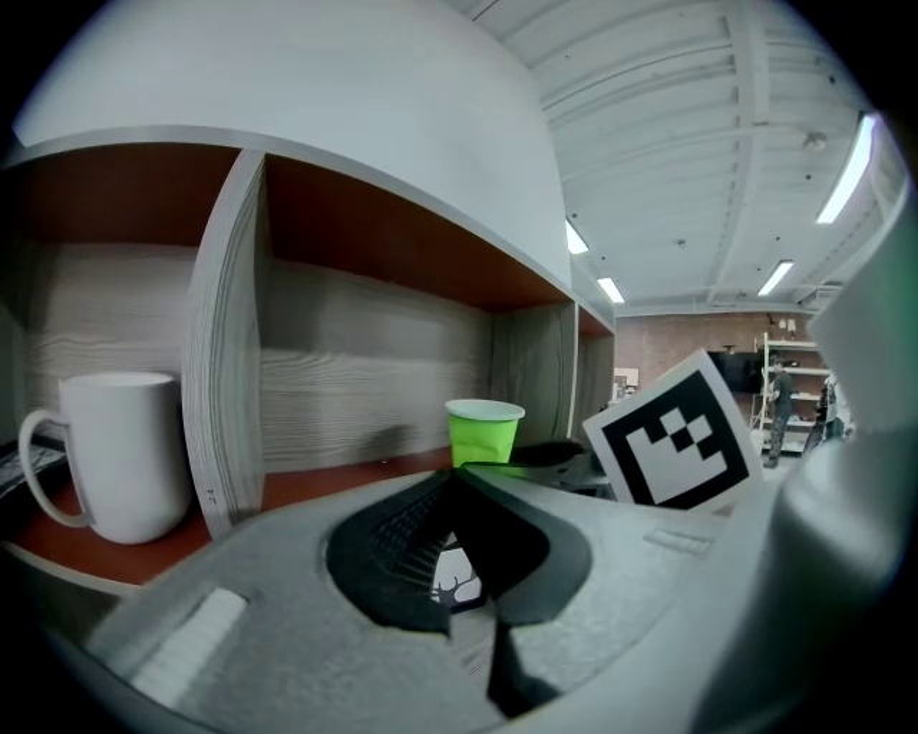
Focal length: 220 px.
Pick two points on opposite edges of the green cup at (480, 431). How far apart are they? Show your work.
Actual size: about 5.8 cm
Opposite edges: (449, 433), (516, 429)
Apparent size = sqrt((516 - 449)^2 + (433 - 429)^2) = 67 px
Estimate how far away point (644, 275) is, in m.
2.84
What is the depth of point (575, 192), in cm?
163.5
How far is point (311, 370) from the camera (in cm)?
18.2
